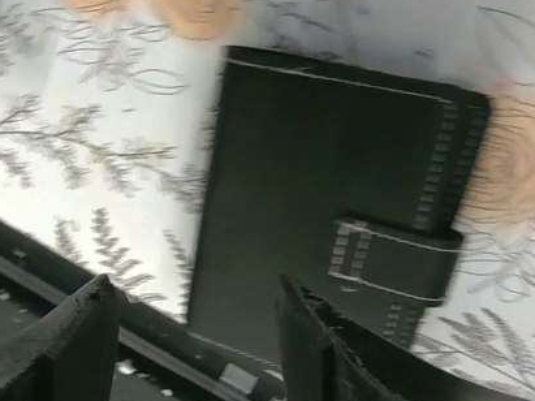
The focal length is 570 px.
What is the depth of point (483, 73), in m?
0.161
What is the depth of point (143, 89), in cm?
19.8
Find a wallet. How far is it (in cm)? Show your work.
Position in the image: (345, 141)
Endpoints: (207, 193), (460, 243)
Size in pixels = √((460 − 207)² + (243 − 193)²) = 258 px
Real size ≈ 7.7 cm
Distance = focal length × real size ÷ size in pixels = 570 × 7.7 ÷ 258 = 17.0 cm
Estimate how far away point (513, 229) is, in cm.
17.2
